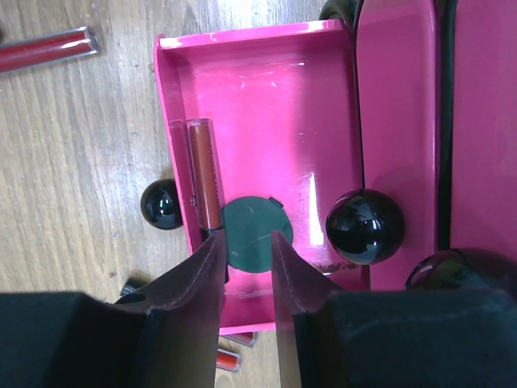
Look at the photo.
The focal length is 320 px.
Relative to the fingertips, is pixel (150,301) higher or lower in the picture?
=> lower
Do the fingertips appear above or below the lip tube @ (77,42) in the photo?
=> below
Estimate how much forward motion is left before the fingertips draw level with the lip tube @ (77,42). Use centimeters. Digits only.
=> 9.4
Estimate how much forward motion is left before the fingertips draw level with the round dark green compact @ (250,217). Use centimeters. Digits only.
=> 3.9
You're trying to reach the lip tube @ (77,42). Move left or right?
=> left
